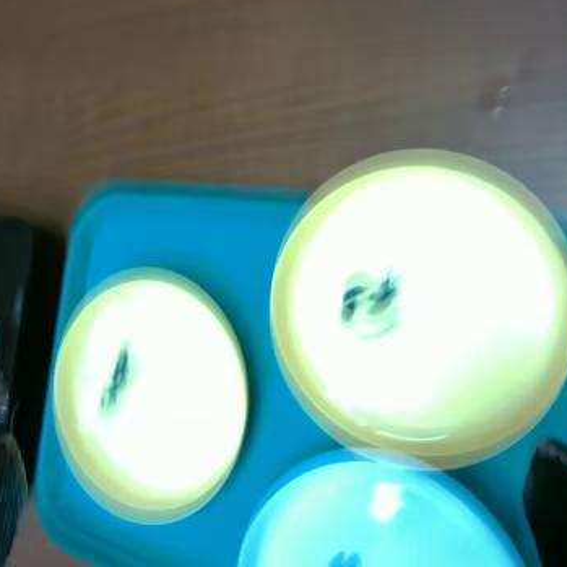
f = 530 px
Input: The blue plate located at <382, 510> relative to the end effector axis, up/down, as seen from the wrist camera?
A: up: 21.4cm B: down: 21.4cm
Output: B
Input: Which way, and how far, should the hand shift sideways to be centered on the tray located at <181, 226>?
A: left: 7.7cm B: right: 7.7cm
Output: A
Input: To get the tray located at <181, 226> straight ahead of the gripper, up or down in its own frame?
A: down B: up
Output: A
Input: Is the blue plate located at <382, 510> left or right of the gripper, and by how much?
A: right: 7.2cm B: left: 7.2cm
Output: A
